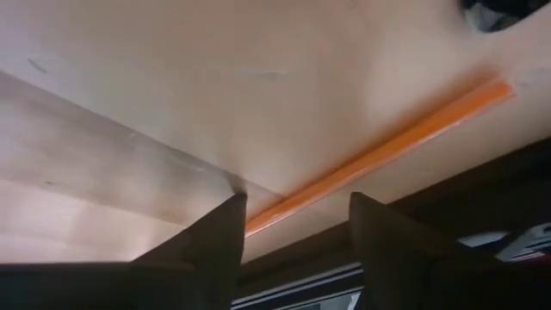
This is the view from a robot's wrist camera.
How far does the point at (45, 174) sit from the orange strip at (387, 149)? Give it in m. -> 0.114 meters
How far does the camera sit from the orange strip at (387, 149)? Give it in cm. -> 9.3 centimeters
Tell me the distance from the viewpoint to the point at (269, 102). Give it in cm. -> 7.6 centimeters
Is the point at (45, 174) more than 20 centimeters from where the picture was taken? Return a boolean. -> false
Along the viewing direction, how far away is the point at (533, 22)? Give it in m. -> 0.062 meters
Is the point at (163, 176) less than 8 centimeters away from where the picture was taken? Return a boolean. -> false
